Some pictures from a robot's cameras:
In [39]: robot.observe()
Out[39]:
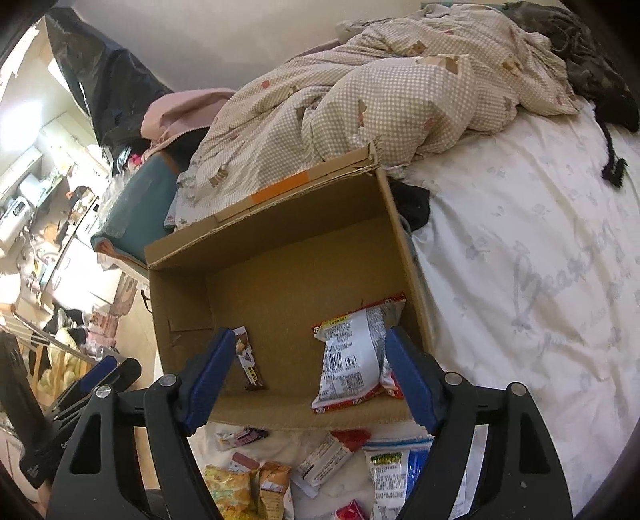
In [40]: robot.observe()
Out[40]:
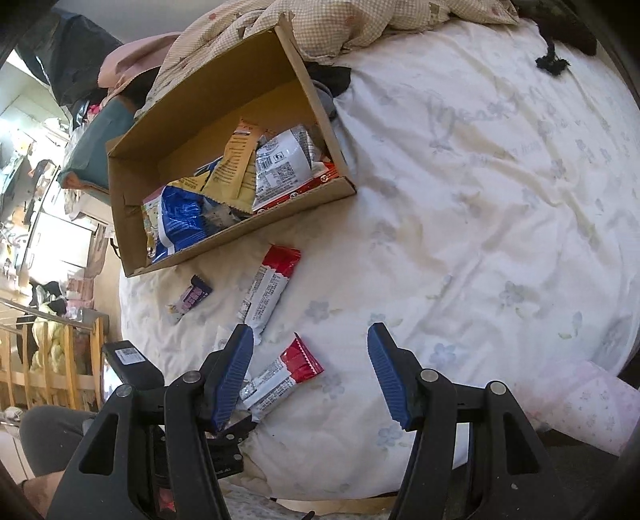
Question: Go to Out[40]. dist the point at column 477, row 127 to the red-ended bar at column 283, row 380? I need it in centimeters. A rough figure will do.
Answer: 32 centimetres

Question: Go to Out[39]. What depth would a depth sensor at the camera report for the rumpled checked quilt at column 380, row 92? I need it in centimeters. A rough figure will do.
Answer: 29 centimetres

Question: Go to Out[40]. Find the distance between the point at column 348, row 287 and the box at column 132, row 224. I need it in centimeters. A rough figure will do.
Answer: 29 centimetres

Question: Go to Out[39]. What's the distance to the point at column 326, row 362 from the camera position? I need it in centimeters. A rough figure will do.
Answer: 20 centimetres

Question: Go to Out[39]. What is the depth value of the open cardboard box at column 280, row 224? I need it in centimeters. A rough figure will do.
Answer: 23 centimetres

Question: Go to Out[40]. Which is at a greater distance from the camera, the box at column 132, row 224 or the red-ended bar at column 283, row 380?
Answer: the box

